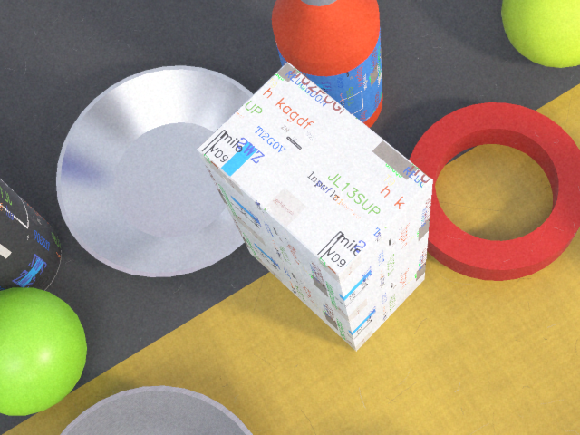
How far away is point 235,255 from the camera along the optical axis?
0.59m

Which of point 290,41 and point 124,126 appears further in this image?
point 124,126

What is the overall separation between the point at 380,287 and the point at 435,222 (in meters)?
0.09

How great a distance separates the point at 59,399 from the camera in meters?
0.54

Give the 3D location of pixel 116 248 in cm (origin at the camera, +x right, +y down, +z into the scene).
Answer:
(-11.3, 2.0, 58.5)

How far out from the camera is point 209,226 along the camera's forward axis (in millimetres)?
596

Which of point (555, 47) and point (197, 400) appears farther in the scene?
point (555, 47)

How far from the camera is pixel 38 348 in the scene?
517 millimetres

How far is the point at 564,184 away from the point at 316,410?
207 mm

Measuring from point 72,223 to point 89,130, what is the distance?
6.9 centimetres

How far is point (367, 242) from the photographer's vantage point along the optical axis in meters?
0.41

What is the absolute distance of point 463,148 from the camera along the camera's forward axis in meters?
0.59

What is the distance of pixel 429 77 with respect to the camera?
0.62 metres

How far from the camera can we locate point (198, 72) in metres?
0.61

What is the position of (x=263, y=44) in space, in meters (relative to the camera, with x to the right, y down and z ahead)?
(-0.019, -0.124, 0.645)

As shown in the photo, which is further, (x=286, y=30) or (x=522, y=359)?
(x=522, y=359)

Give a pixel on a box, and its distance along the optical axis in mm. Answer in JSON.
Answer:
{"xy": [323, 203], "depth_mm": 417}

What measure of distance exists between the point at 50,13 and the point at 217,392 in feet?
1.04
